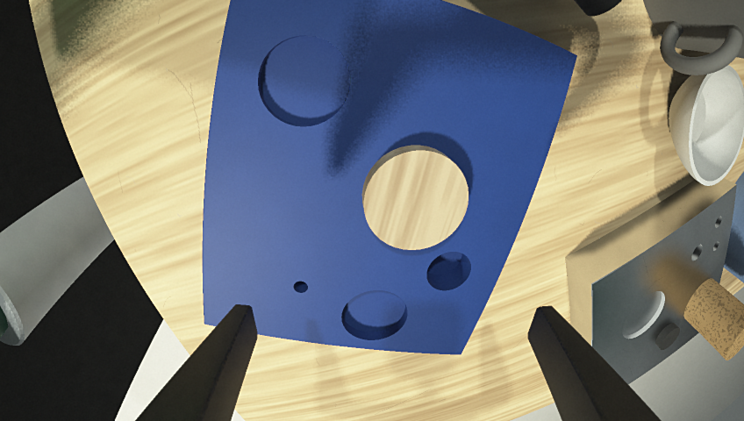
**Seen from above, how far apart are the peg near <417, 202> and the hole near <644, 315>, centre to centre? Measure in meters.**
0.216

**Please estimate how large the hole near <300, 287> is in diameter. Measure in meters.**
0.008

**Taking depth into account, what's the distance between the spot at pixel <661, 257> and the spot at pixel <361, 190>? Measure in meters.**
0.212

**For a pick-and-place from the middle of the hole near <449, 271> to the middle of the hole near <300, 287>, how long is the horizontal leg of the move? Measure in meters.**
0.080

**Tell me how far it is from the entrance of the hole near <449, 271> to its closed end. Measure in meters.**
0.016

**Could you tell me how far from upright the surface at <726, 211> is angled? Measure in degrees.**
90

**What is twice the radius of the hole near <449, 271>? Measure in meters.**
0.026

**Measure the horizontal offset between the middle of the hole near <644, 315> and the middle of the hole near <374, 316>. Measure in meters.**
0.211

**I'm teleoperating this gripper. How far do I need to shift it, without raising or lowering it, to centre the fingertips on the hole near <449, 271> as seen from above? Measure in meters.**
0.048

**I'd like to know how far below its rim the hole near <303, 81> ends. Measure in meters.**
0.005

